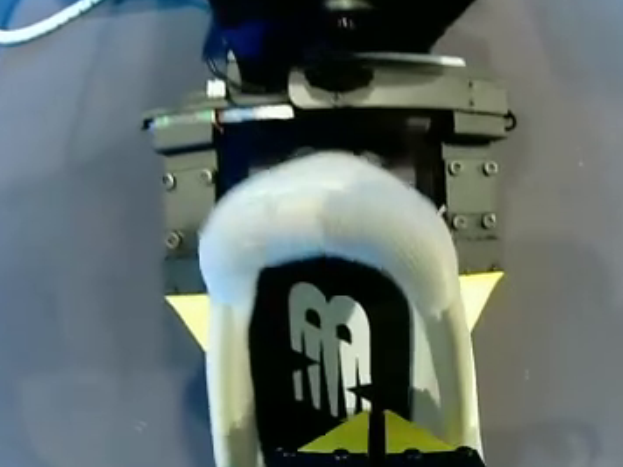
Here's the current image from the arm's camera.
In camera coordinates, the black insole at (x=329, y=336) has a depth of 12.7 cm.
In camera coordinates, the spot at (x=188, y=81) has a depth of 18.4 cm.
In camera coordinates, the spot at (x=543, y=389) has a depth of 15.5 cm.
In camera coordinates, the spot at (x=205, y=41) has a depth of 18.6 cm.
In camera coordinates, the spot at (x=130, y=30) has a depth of 19.2 cm.
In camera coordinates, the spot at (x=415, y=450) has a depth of 8.0 cm.
